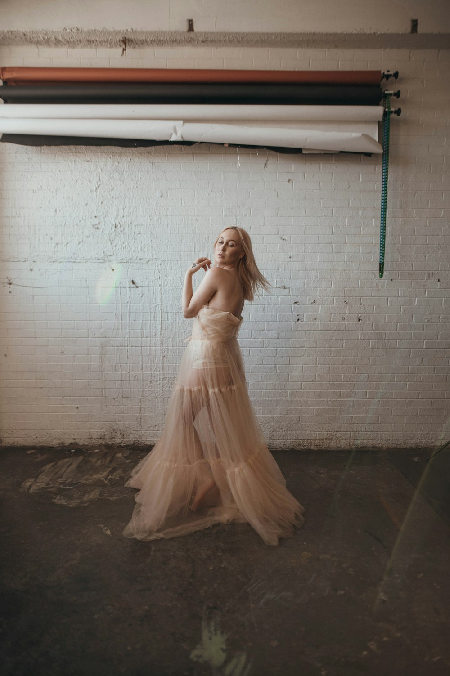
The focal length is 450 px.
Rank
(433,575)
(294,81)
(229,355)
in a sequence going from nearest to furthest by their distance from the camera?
(433,575) < (229,355) < (294,81)

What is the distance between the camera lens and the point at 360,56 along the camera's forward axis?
3.90 metres

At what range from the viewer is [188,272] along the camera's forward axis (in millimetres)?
3039

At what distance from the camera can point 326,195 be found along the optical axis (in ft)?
13.2

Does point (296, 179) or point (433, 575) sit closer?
point (433, 575)

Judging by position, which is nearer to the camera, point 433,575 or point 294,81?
point 433,575

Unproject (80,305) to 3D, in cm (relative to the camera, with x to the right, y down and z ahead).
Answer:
(-132, -30, 415)

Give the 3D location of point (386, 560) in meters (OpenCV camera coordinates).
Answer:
(0.92, 1.27, 2.59)

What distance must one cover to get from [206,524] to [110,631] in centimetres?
94

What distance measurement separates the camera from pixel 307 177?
4000 millimetres

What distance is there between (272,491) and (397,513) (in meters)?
0.89

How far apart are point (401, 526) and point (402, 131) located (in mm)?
3219

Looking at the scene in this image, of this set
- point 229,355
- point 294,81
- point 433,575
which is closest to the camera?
point 433,575

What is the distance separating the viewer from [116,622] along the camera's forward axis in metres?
2.08

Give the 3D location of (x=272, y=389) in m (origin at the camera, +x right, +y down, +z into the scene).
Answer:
(0.44, 0.48, 4.20)

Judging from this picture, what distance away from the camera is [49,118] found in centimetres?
378

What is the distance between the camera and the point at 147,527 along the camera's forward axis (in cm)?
280

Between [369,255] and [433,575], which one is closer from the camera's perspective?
[433,575]

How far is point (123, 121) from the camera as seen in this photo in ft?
12.3

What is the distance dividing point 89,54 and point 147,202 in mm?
1340

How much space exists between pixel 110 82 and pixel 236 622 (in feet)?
13.1

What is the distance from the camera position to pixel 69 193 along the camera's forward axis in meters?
4.05

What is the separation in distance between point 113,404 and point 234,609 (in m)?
2.44
